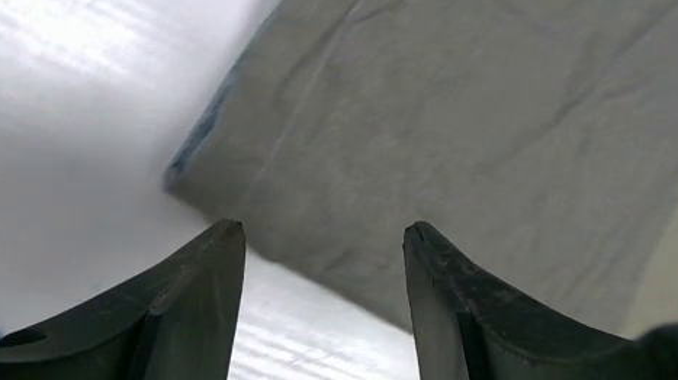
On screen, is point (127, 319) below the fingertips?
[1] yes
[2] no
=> 1
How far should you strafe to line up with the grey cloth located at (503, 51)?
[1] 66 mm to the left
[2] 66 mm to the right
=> 2
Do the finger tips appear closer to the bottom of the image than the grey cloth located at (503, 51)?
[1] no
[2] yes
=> 2
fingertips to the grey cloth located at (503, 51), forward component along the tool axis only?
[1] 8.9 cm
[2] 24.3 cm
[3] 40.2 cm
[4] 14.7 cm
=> 1
